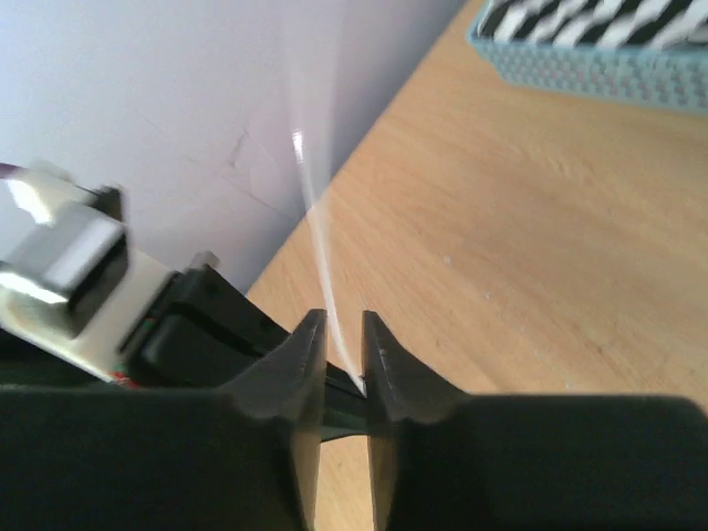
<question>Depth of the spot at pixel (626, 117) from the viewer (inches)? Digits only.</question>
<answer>16</answer>
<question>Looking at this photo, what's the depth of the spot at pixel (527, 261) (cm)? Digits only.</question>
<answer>42</answer>
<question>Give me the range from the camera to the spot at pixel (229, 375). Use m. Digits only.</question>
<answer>0.20</answer>
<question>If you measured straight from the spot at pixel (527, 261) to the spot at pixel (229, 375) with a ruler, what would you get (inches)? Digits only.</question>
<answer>12</answer>
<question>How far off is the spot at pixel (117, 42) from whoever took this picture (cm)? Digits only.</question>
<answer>54</answer>
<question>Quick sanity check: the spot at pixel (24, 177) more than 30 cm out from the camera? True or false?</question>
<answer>false</answer>
